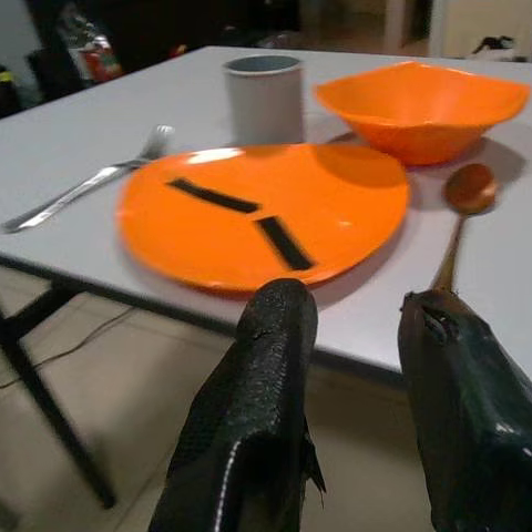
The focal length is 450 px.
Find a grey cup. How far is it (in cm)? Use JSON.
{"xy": [263, 99], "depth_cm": 42.7}
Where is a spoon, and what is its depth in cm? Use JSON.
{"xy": [468, 205], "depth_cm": 37.1}
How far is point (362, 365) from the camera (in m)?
0.259
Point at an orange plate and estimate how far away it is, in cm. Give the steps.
Location: (261, 210)
Opposite edges: (118, 227), (408, 210)
Size in the image = √((408 − 118)² + (227 − 210)²) = 290 px
Physical size ≈ 21.9 cm
Depth = focal length × physical size / size in the image = 450 × 21.9 / 290 = 34.0 cm
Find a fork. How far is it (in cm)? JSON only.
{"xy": [83, 190], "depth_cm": 41.5}
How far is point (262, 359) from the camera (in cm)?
6.7
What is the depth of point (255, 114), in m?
0.429
